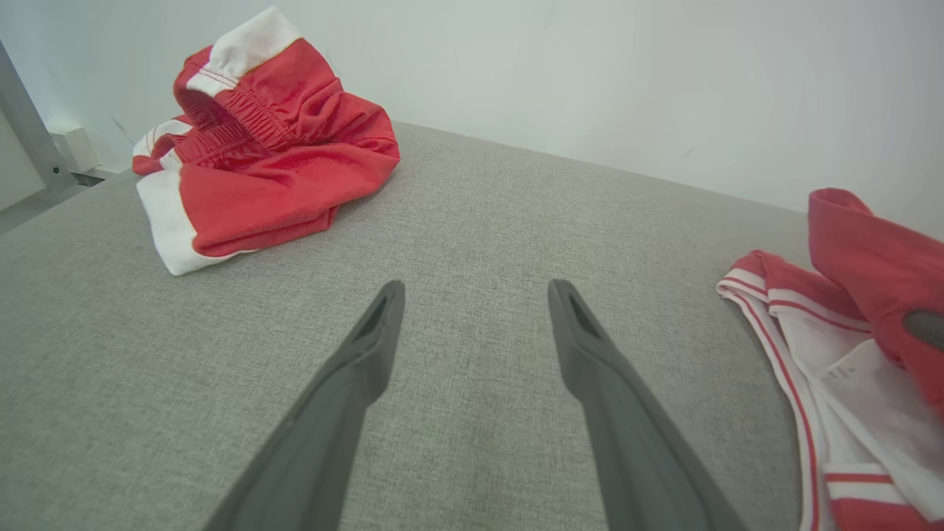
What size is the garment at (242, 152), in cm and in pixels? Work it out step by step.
Real size: about 14.7 cm
Opposite edges: (147, 213), (342, 89)
Size in the image = sqrt((342 - 147)^2 + (213 - 89)^2) = 231 px
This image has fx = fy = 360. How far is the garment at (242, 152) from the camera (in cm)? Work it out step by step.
Distance from the camera = focal length * real size / size in the image = 360 * 14.7 / 231 = 22.9 cm
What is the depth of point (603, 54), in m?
0.497
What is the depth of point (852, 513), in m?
0.139
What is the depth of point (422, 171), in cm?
31.6
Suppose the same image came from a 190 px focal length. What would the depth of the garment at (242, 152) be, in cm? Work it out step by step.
Distance from the camera = focal length * real size / size in the image = 190 * 14.7 / 231 = 12.1 cm
